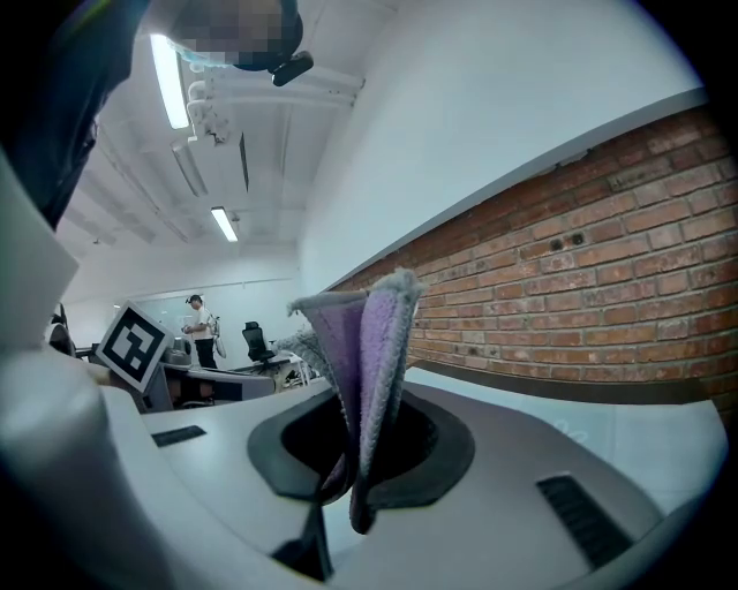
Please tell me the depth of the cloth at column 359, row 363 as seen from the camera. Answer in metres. 0.08
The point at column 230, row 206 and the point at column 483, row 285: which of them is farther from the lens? point at column 230, row 206
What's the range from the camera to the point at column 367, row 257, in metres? 1.12
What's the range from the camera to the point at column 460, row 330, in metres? 0.72
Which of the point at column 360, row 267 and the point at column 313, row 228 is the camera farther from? point at column 313, row 228
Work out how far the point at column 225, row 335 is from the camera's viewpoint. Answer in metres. 3.00
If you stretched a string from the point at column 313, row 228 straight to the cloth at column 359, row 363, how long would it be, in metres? 2.59
